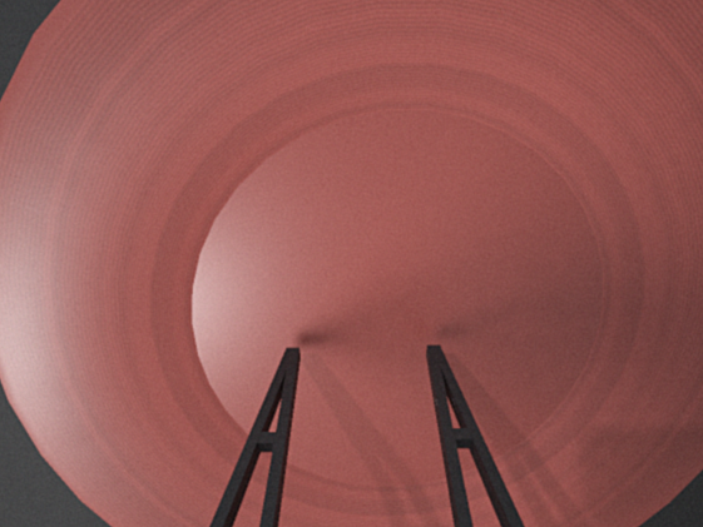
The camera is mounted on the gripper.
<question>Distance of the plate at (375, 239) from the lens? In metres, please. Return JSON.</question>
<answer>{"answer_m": 0.113}</answer>
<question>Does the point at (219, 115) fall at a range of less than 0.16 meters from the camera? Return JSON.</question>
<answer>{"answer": true}</answer>
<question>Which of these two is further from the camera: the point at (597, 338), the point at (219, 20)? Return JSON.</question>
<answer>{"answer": "point at (597, 338)"}</answer>
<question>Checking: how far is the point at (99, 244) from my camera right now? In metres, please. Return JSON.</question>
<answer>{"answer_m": 0.104}</answer>
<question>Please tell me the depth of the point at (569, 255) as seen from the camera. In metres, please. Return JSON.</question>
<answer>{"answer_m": 0.115}</answer>
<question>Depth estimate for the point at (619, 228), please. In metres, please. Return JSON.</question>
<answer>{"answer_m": 0.111}</answer>
